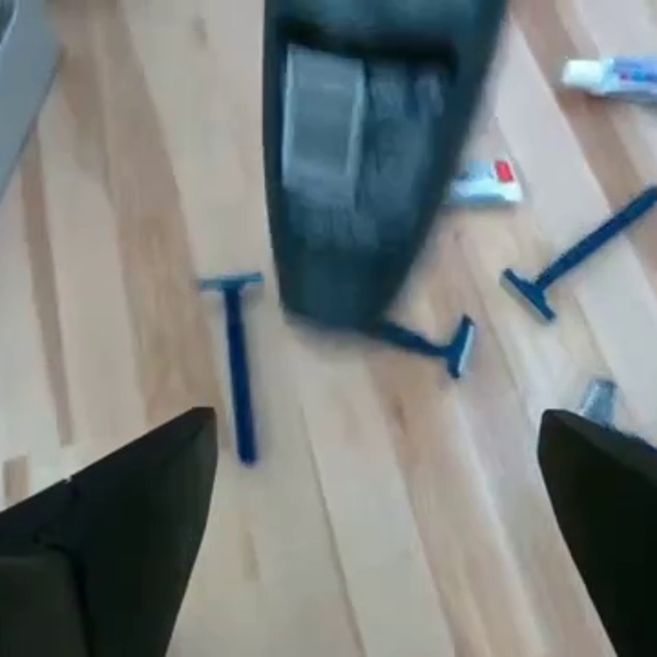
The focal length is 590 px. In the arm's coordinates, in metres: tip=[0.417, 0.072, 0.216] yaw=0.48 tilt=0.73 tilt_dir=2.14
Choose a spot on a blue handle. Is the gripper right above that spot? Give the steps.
Blue handle: pixel (648, 198)
Going straight down, the gripper lands at: (378, 517)
Error right in the image ≈ 0.172 m
Error up in the image ≈ 0.187 m
Image right, in the arm's axes = (cos(yaw), sin(yaw)) = (cos(0.48), sin(0.48)) = (0.887, 0.462)
Image up, in the arm's axes = (-sin(yaw), cos(yaw)) = (-0.462, 0.887)
Move = error right * image right + error up * image up = 0.172 * (0.887, 0.462) + 0.187 * (-0.462, 0.887) = (0.066, 0.245) m
Goal = tip + move = (0.417, 0.072) + (0.066, 0.245) = (0.483, 0.317) m
Length of the move = sqrt(0.066^2 + 0.245^2) = 0.254 m
Lined up (within 0.02 m)? 0.254 >= 0.02, so no
